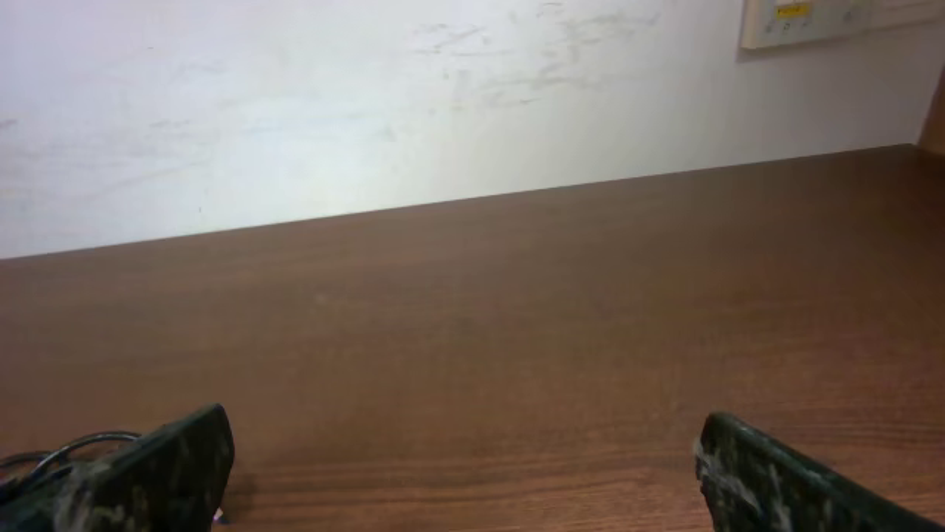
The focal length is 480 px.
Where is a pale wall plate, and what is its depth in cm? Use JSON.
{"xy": [827, 22], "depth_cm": 51.5}
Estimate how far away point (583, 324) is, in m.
0.377
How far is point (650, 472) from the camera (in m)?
0.262
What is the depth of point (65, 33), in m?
0.515
